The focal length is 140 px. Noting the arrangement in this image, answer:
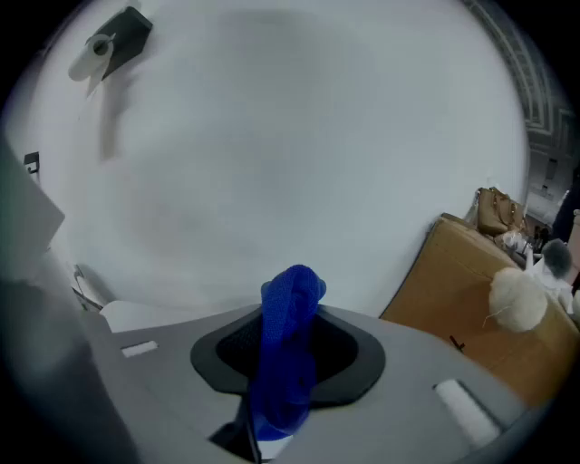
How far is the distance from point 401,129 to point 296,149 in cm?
23.6

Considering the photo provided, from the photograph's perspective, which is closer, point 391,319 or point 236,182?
point 236,182

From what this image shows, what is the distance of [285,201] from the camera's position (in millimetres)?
254

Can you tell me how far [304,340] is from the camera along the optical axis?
0.083 m

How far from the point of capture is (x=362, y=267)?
0.334 m

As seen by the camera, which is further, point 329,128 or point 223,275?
point 223,275

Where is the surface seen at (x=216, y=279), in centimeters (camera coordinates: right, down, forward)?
(-19.2, 12.0, 31.3)

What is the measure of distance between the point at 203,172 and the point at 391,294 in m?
0.649

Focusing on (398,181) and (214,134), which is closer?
(214,134)

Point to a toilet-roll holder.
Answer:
(117, 43)

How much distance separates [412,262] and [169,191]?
675 millimetres

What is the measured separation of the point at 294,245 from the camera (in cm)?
29.1

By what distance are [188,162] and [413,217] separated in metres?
0.524

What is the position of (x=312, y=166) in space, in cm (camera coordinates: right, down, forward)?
(3.7, -11.9, 23.1)

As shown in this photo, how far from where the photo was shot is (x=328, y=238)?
11.48 inches

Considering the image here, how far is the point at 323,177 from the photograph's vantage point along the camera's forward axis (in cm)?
24.0

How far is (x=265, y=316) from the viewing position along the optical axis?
8.1 cm

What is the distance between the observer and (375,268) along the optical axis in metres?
0.341
